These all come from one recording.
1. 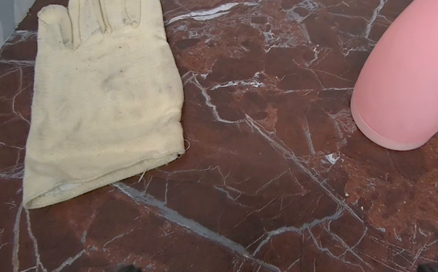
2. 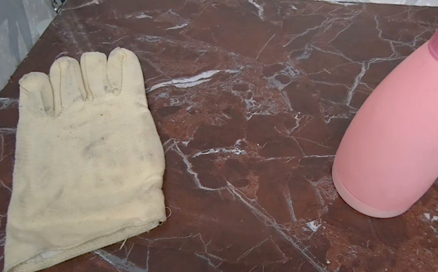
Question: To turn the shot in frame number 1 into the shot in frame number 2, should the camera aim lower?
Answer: no

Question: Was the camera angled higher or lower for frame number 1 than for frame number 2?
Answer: lower

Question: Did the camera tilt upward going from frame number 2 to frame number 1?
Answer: no

